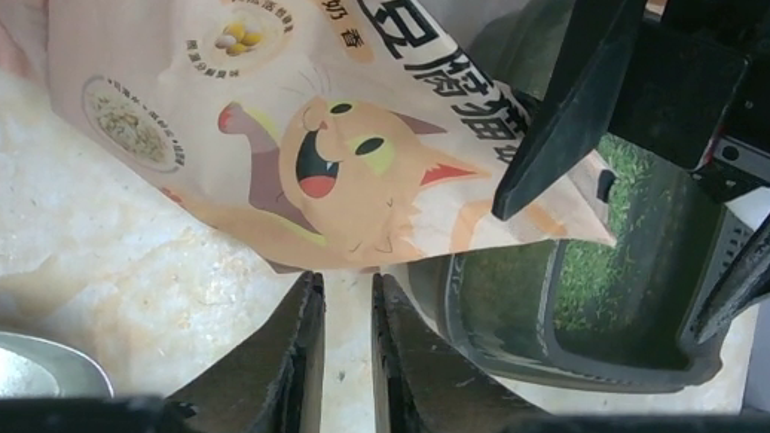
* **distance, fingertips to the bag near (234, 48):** 11.2 cm.
